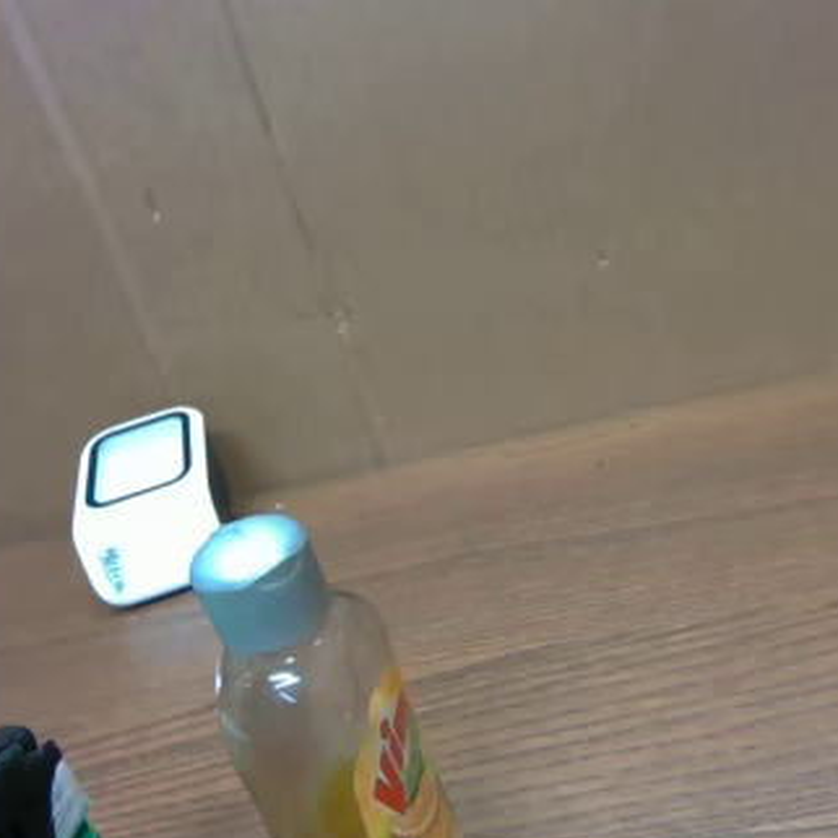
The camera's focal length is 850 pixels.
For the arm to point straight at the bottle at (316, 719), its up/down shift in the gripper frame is 8 centimeters down.
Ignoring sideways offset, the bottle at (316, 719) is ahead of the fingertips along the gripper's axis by 10 centimeters.
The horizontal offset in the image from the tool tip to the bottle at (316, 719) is 5 centimeters left.
